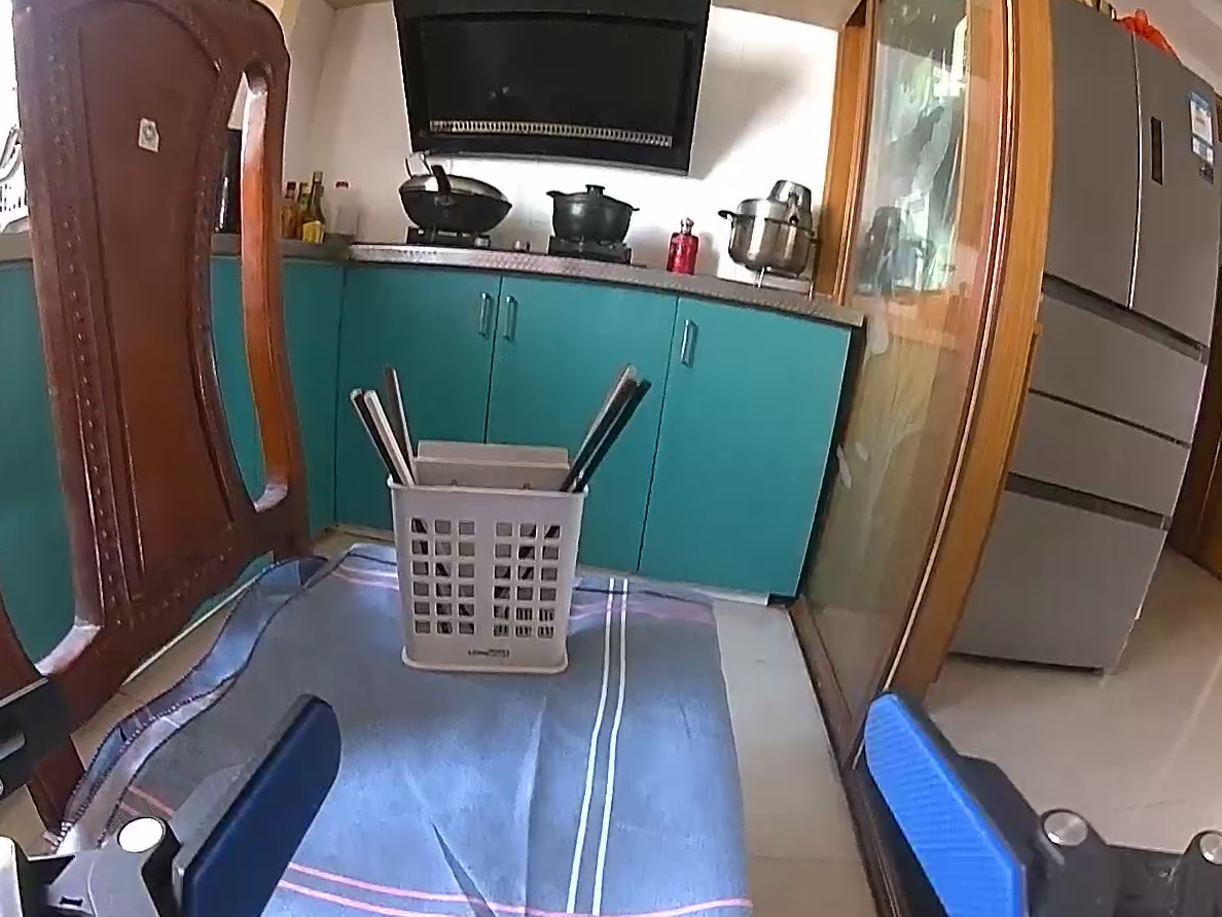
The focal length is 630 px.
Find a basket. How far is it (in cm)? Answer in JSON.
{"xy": [488, 558], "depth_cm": 45.0}
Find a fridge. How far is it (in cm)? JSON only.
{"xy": [1110, 409], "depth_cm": 117.6}
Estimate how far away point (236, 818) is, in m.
0.068
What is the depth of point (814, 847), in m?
0.865
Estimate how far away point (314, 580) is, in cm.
54.0
